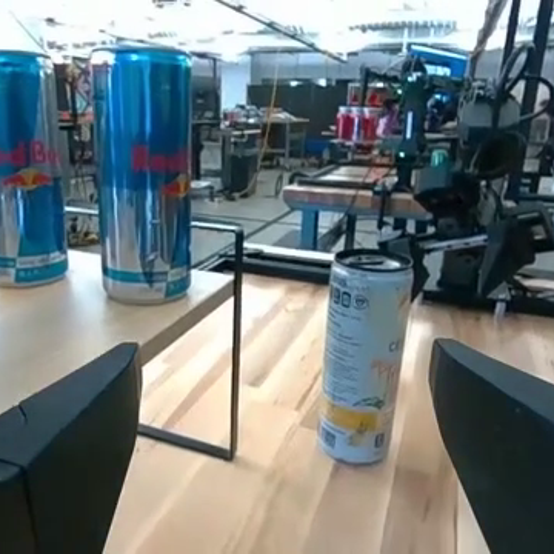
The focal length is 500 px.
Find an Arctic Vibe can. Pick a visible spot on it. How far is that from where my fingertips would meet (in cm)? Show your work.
Where the fingertips would meet: pixel (284, 368), depth ≈ 11.0 cm
Arctic Vibe can: pixel (370, 291), depth ≈ 33.6 cm
Forward = object depth − fingertip depth = 33.6 − 11.0 = 22.6 cm
Right of the fingertips ≈ 7.9 cm
Down from the fingertips ≈ -1.2 cm
Total distance = √(forward² + right² + down²) = √(22.6² + 7.9² + (-1.2)²) = 24.0 cm
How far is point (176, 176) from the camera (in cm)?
27.2
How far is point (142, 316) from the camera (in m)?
0.275
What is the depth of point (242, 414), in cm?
44.8
